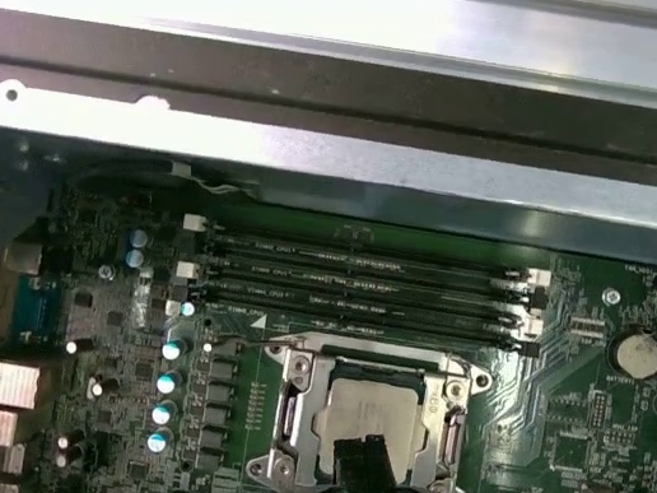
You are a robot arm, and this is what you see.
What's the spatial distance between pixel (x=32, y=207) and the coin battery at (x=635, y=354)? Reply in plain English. The distance is about 0.251 meters.
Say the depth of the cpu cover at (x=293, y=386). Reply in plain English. Its depth is about 0.224 meters.
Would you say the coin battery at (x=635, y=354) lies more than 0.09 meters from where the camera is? Yes.
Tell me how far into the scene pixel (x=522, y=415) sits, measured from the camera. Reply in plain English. That's 0.224 meters.
